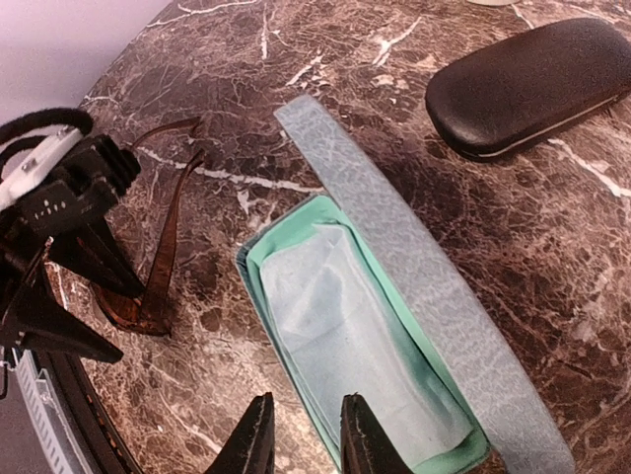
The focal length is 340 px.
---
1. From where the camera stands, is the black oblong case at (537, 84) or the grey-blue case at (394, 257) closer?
the grey-blue case
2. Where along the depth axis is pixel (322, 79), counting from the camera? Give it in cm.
roughly 24.2 cm
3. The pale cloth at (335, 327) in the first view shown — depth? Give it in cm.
roughly 16.6 cm
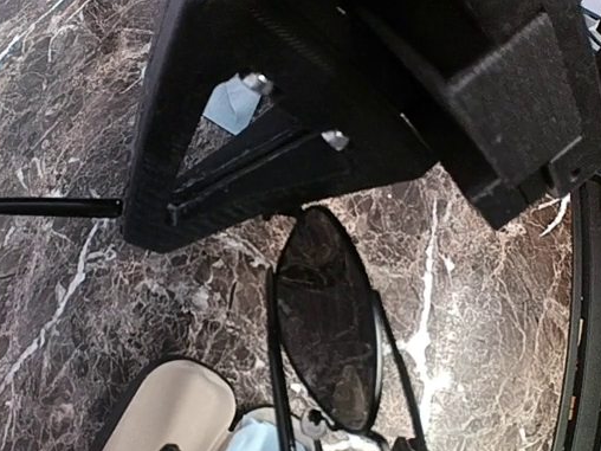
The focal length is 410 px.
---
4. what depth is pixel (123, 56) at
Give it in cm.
roughly 31.7 cm
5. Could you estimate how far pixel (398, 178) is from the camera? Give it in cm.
roughly 9.1 cm
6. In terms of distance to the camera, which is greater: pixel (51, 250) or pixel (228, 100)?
pixel (228, 100)
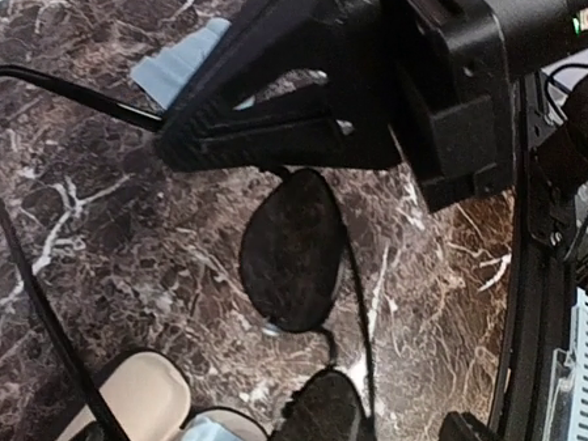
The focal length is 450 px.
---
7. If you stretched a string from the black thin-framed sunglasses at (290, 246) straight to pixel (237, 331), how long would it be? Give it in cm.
roughly 13.6 cm
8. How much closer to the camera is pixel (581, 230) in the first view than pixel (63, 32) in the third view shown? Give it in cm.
21.3 cm
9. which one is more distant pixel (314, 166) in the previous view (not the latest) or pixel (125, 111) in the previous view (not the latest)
pixel (125, 111) in the previous view (not the latest)
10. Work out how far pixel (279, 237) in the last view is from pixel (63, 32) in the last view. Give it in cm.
roughly 33.4 cm
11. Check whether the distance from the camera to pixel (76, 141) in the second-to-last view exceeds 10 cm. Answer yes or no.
yes
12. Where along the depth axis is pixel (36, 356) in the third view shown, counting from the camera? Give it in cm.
roughly 22.8 cm
